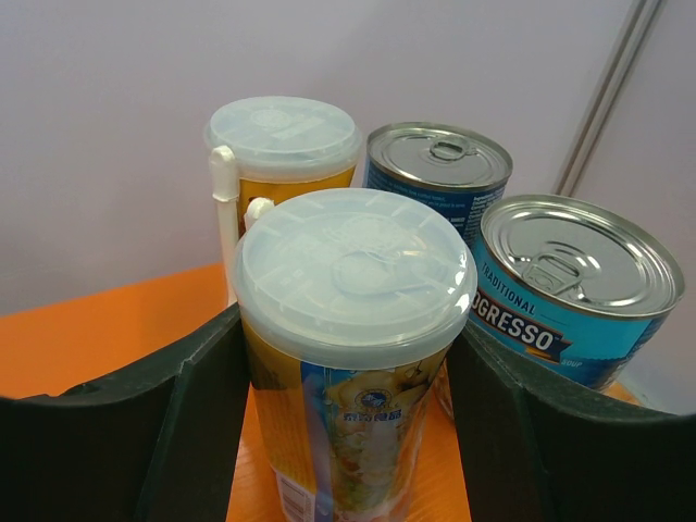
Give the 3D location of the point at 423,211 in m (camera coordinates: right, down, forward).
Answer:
(0.021, -0.016, 0.130)

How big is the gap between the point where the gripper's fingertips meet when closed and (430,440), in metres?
0.12

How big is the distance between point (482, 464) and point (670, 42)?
0.73 metres

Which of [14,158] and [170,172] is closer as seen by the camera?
[14,158]

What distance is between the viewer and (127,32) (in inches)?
14.51

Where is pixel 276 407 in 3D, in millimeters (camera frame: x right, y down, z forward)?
(-23, 41, 123)

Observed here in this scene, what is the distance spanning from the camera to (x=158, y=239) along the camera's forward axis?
0.50 metres

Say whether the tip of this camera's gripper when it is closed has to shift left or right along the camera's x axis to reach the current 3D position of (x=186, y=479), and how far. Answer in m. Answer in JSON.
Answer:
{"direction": "left", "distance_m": 0.034}

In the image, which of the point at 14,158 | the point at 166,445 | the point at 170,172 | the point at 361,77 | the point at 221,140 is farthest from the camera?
the point at 361,77

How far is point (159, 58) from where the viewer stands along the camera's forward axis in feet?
1.28

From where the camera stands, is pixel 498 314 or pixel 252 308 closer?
pixel 252 308

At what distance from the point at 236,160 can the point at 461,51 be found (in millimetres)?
471

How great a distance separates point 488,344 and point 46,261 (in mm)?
502

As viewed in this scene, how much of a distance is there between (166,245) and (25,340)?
0.856 ft

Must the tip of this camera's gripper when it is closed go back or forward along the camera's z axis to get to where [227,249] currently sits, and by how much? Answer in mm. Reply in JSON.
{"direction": "forward", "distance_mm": 34}

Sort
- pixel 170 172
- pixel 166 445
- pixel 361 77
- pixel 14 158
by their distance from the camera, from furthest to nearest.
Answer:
1. pixel 361 77
2. pixel 170 172
3. pixel 14 158
4. pixel 166 445

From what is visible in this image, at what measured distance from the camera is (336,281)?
0.11m

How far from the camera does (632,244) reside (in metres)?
0.19

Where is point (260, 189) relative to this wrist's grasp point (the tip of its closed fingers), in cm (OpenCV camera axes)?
(-3.6, -4.8, 1.5)

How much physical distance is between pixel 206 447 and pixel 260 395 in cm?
3.3

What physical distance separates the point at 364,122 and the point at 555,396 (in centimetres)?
49.6

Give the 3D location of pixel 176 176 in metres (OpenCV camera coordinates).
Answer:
(-0.195, -0.096, 0.462)

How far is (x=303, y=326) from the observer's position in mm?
97

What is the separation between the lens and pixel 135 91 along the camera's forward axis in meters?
0.40

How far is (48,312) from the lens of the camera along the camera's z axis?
273 mm

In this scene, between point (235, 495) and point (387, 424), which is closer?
point (387, 424)

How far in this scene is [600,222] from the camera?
0.671 ft
